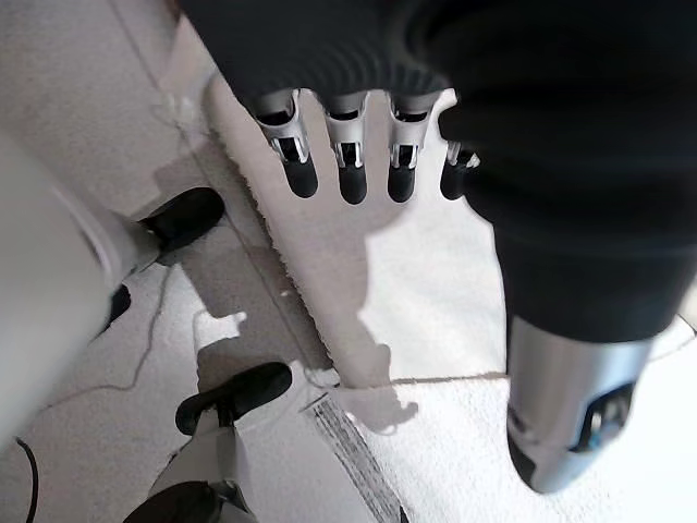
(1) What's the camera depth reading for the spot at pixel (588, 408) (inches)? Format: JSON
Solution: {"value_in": 2.8}
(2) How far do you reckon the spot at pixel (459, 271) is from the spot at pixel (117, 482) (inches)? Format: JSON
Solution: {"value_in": 27.3}
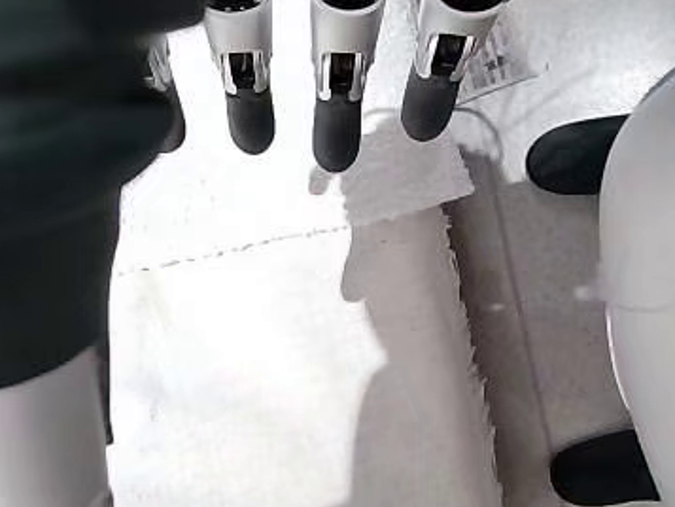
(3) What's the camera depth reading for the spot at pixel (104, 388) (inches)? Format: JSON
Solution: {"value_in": 2.8}
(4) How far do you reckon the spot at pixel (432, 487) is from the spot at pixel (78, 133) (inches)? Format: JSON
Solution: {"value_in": 17.3}
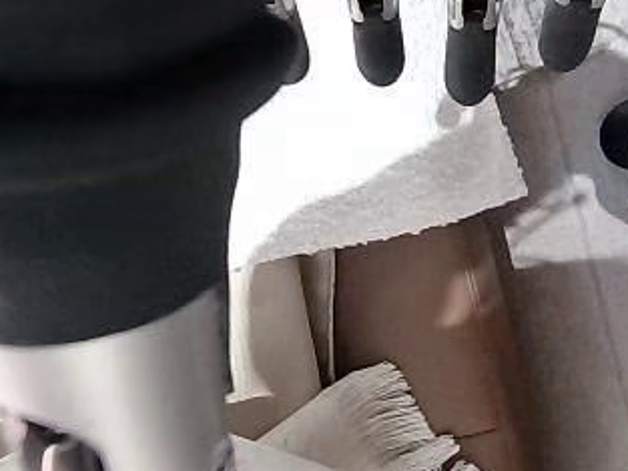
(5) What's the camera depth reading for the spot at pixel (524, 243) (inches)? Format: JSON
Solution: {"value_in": 22.4}
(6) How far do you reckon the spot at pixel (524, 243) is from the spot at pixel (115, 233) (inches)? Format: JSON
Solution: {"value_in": 21.7}
